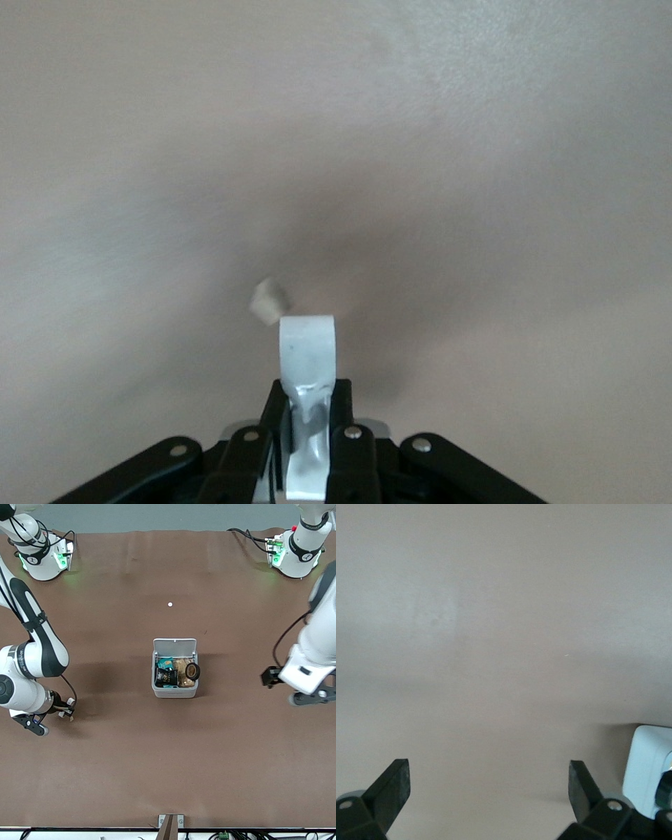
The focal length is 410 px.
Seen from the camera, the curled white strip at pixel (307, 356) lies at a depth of 14.4 cm.
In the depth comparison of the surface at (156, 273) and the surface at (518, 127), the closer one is the surface at (518, 127).
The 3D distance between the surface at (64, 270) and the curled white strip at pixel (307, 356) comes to 12.0 cm.
